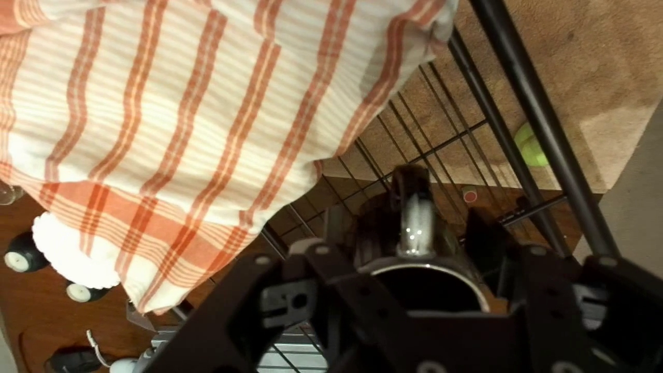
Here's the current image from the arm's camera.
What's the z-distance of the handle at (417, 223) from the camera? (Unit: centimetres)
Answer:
~14.5 cm
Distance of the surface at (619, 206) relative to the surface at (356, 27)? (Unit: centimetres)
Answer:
~161.5 cm
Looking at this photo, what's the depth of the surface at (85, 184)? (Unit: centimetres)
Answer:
~24.4 cm
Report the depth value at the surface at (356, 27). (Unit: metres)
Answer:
~0.151 m
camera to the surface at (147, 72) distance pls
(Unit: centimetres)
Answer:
~20.2 cm
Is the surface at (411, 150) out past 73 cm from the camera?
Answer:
no
